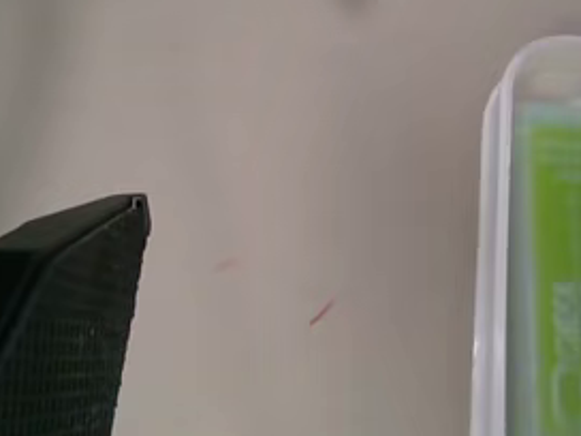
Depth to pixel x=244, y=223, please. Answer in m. 0.191
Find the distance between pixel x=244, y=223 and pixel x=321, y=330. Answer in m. 0.030
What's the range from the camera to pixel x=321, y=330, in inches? 7.1
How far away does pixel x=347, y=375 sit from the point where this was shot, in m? 0.178
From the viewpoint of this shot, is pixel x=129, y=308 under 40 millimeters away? No
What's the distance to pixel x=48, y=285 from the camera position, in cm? 7.5
